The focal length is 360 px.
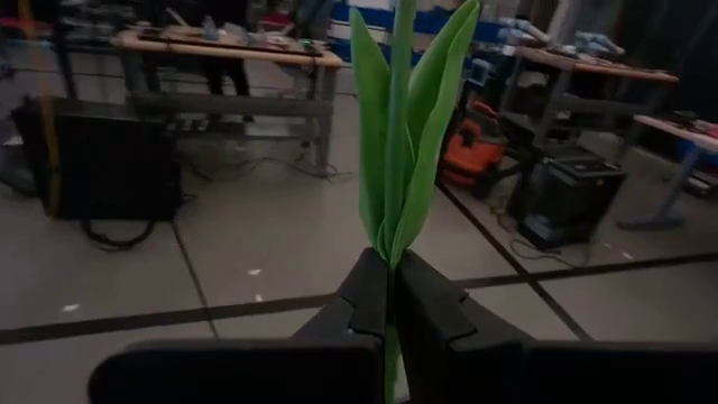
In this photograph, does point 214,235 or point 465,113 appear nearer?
point 214,235

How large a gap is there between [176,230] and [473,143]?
206.3 cm

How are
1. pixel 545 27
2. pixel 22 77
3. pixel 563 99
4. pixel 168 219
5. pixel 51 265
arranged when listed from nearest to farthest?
pixel 51 265 < pixel 168 219 < pixel 22 77 < pixel 563 99 < pixel 545 27

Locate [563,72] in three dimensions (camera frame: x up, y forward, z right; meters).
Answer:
(1.134, 3.076, 1.730)

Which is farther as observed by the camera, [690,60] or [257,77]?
[690,60]

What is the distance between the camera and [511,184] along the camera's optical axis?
305.5cm

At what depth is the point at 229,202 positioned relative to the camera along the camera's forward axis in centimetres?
227.9

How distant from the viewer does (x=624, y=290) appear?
2.091 meters

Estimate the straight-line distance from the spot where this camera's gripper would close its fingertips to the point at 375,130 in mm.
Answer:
41

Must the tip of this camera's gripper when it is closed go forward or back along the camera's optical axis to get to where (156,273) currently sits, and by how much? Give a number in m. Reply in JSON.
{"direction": "forward", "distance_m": 1.580}

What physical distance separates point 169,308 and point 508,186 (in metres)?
2.630

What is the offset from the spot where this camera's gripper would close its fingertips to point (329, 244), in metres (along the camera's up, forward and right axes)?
(-0.203, 1.968, -0.193)

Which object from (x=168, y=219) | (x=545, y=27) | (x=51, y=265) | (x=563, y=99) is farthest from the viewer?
(x=545, y=27)

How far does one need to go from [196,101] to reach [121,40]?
46.3cm

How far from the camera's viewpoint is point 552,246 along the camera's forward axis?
2350mm

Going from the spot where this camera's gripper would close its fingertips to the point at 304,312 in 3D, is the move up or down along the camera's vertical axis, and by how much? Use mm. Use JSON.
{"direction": "down", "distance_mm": 461}

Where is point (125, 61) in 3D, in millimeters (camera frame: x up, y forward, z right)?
(816, 2037, -1338)

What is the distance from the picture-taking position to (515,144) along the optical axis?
2.855 meters

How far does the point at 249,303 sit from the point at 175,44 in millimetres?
1477

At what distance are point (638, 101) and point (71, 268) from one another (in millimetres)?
4488

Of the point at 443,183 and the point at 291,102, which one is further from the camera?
the point at 443,183

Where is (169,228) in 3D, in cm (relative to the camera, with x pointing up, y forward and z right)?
(-12.7, 198.2, -104.9)

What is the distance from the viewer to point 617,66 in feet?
10.526

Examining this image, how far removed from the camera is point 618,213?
2913mm

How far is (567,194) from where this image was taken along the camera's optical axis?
2176 millimetres

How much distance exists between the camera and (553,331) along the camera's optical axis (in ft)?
5.698

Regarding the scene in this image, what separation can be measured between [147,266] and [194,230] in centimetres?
33.4
